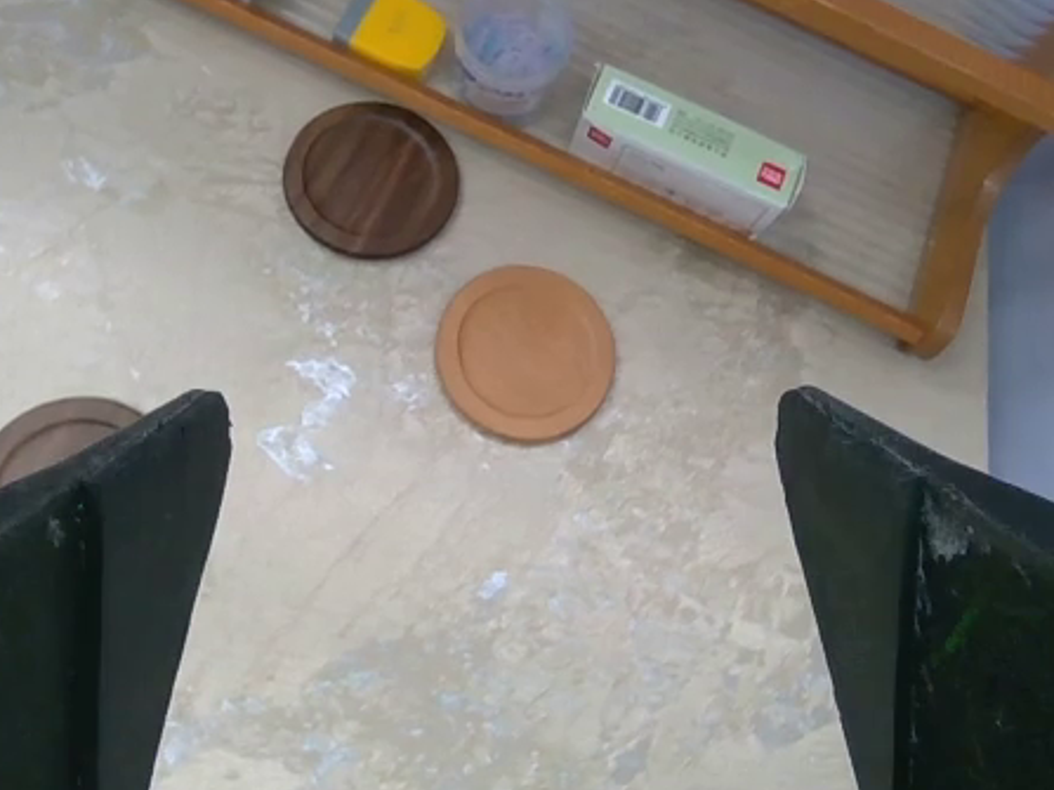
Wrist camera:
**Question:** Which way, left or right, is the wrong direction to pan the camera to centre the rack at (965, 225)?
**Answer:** Left.

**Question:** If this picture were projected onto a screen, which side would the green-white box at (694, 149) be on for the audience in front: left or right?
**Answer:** Right.

